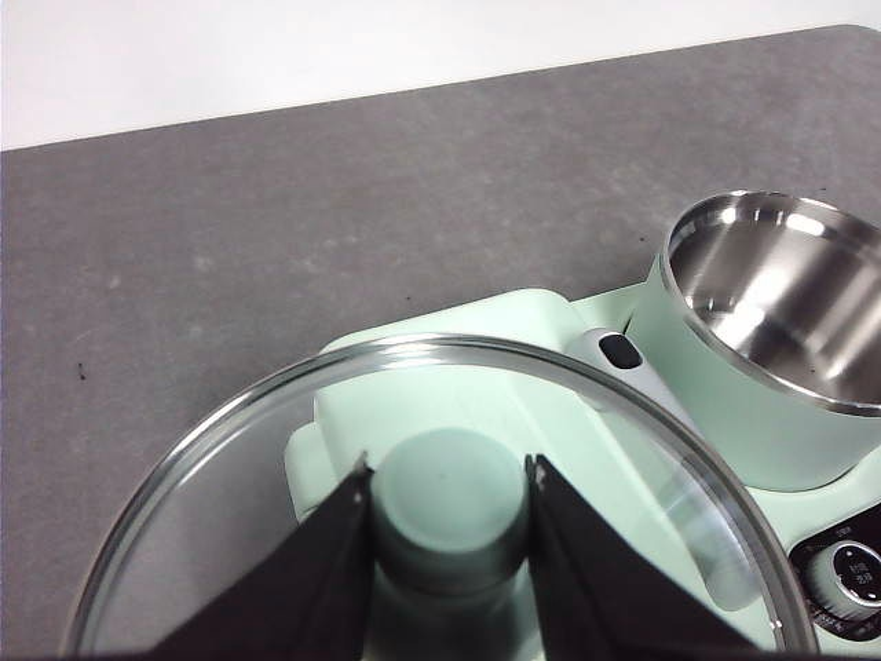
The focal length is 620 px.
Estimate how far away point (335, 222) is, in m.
0.548
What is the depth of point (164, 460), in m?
0.158
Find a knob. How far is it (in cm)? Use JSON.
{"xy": [845, 570], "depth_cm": 30.9}
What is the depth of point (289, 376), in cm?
17.9
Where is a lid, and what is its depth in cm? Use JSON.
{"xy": [152, 588], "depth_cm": 14.3}
